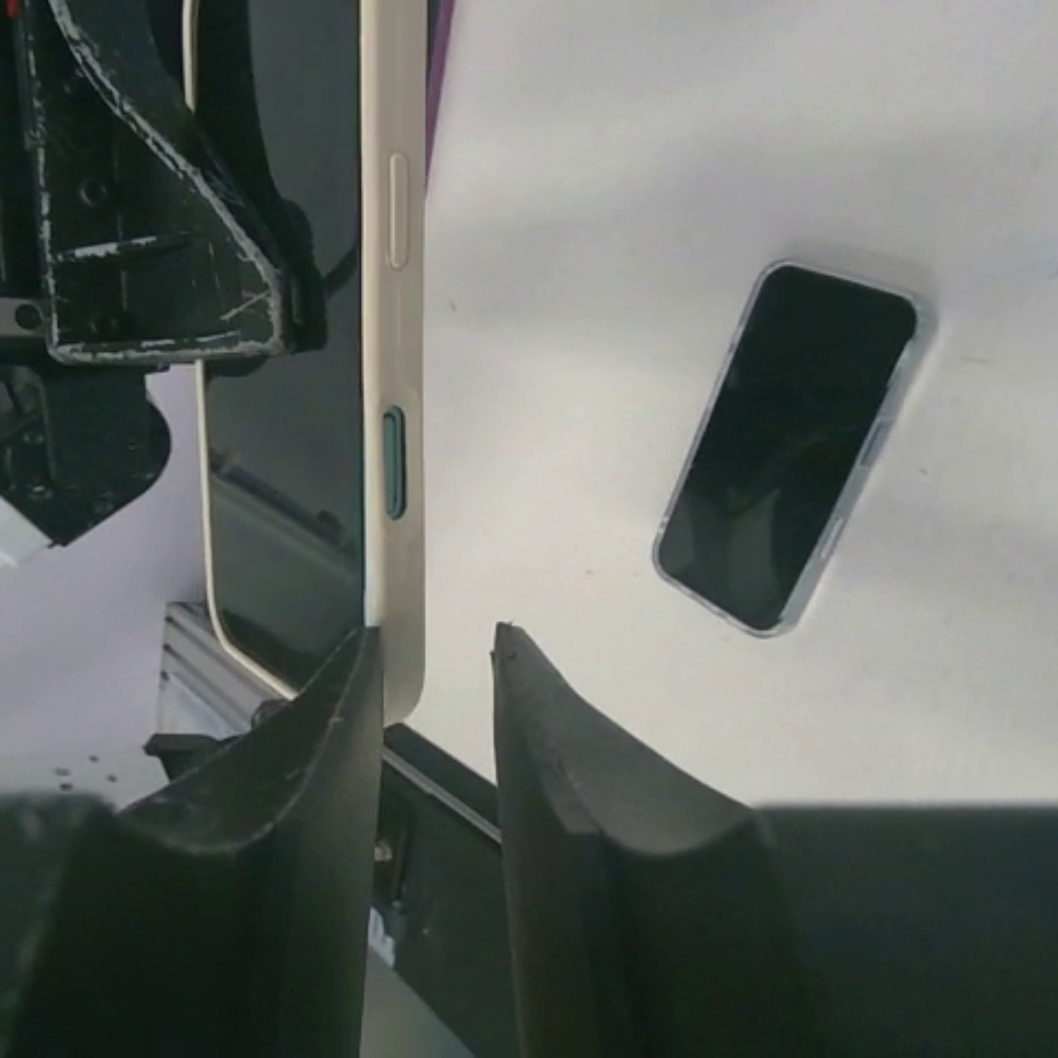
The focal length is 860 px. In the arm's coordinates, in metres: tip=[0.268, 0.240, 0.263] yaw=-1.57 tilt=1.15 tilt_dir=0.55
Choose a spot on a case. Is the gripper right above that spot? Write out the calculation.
Case: at (393, 331)
Going straight down, the gripper lands at: (967, 593)
Offset right in the picture ≈ -0.001 m
Offset up in the picture ≈ 0.053 m
Picture right, in the arm's axes = (cos(yaw), sin(yaw)) = (cos(-1.57), sin(-1.57)) = (0.001, -1.000)
Picture up, in the arm's axes = (-sin(yaw), cos(yaw)) = (1.000, 0.001)
Move = offset right · picture right + offset up · picture up = -0.001 · (0.001, -1.000) + 0.053 · (1.000, 0.001) = (0.053, 0.001) m
Target = tip + move = (0.268, 0.240) + (0.053, 0.001) = (0.321, 0.241) m
Distance to move = √(0.053² + 0.001²) = 0.053 m
Lined up (within 0.02 m)? 0.053 ≥ 0.02, so no
